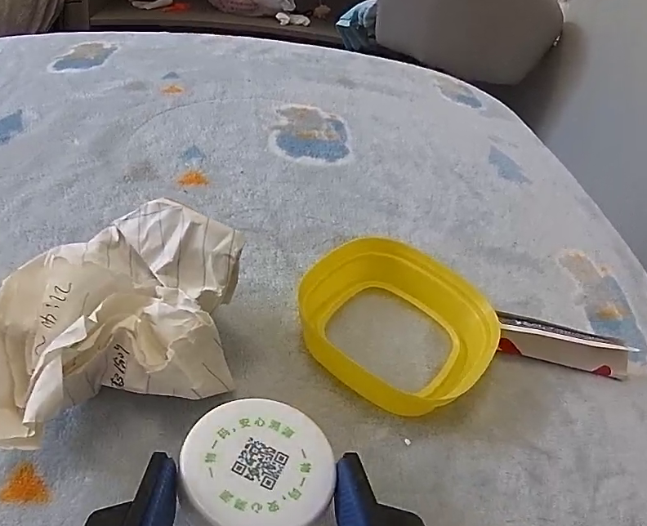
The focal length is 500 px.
Input: Hey, which is nearer the camera, the grey chair at 472,15 or point 287,85?
Output: Point 287,85.
Input: What depth does the camera see the QR code at 257,483 at? I need it in centimeters.
Output: 10.7 cm.
Input: How far apart are the grey chair at 472,15 and the crumpled paper ball at 109,322 in real space, point to point? I need it in centimeters.
Output: 85.9 cm.
Input: How far does the crumpled paper ball at 109,322 lie from the point of view of this shot? I need it in centimeters.
Output: 12.9 cm.
Input: Along the viewing direction, how far away is the flat carton at 566,350? I need it in centimeters.
Output: 20.0 cm.
Input: What's the depth of point 286,128 in this frame? I need it in centimeters.
Output: 31.5 cm.
Input: How far is point 644,113 from where the picture was taken? I need it in centimeters.
Output: 64.7 cm.
